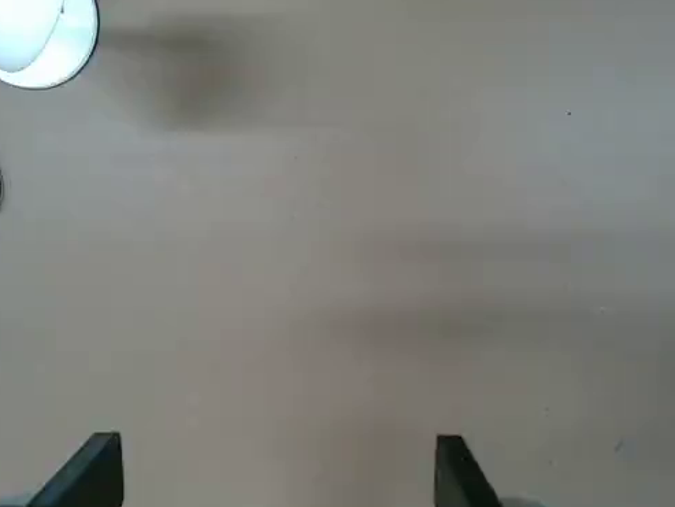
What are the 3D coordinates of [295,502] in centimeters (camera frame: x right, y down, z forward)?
(-5.2, 30.2, 63.1)

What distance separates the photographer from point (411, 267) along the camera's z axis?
60.2 centimetres

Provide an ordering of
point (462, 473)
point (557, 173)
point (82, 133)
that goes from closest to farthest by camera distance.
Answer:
point (462, 473)
point (82, 133)
point (557, 173)

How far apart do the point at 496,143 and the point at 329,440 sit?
38.9cm

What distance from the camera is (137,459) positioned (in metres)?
0.612

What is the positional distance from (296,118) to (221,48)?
106 millimetres

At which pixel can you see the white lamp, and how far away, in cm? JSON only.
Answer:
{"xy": [6, 4], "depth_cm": 27.9}

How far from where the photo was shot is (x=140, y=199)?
57.3 centimetres

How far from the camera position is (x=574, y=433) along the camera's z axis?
0.641m

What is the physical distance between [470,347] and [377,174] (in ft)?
0.741

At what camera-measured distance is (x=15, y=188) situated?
1.845 feet

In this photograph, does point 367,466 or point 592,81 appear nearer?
point 592,81

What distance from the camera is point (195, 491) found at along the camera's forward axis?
622 mm

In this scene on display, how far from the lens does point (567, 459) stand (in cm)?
64.5

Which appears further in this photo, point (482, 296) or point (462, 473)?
point (482, 296)

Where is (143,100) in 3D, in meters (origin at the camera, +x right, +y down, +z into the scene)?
(-0.207, -0.163, 0.560)

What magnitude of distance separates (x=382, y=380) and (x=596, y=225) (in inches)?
11.69

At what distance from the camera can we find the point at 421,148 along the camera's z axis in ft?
1.919
